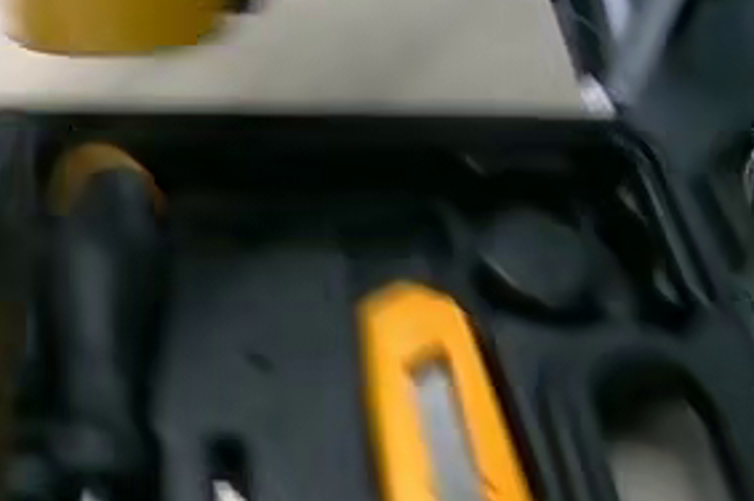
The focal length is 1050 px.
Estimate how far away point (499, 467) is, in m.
0.215
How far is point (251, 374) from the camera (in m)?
0.232
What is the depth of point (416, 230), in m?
0.266
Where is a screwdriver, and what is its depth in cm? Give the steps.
Pixel: (102, 283)
Opposite edges: (50, 467), (156, 470)
Span in pixels = sqrt((156 - 50)^2 + (470 - 467)^2) = 106 px
True span: about 2.1 cm
Depth = focal length * true span / span in pixels = 1050 * 2.1 / 106 = 20.8 cm
